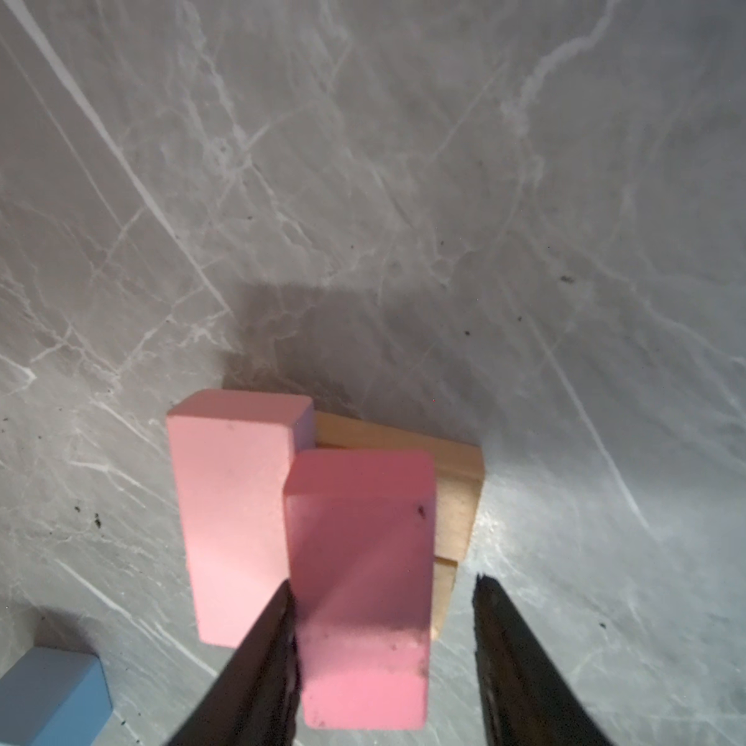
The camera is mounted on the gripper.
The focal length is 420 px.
The light-blue cube located at 48,705 or the pink bar located at 359,495 — which is the hand nearer to?
Answer:
the pink bar
